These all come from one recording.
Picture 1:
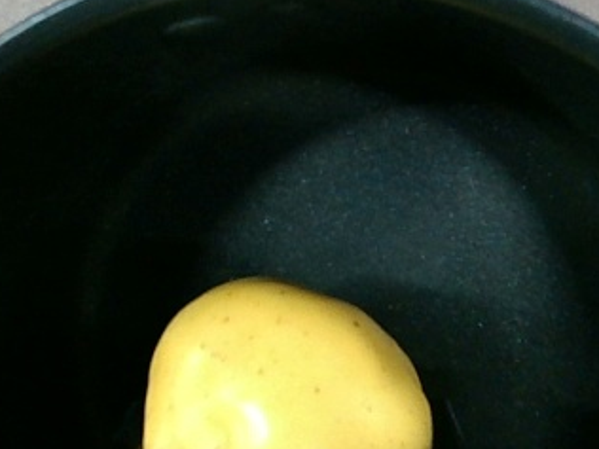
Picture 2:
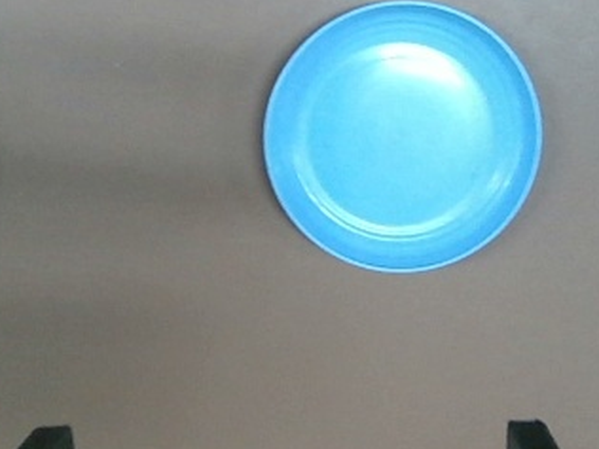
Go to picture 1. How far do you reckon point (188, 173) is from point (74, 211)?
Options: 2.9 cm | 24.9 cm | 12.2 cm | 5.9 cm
2.9 cm
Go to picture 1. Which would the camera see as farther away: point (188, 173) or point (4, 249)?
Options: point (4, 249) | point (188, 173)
point (188, 173)
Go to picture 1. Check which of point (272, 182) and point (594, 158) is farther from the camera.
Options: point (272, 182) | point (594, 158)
point (272, 182)
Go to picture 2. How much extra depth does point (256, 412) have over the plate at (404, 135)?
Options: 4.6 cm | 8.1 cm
8.1 cm
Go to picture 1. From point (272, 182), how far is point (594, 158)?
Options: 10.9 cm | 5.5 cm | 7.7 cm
7.7 cm
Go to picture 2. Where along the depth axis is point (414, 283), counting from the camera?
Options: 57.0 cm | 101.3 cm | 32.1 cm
57.0 cm
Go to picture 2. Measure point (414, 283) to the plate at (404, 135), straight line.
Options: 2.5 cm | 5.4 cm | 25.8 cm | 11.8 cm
11.8 cm
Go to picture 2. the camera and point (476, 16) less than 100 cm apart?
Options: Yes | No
Yes
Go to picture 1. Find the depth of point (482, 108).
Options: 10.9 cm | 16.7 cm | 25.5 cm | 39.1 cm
16.7 cm
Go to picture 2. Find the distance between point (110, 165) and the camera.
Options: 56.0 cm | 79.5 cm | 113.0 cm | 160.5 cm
56.0 cm
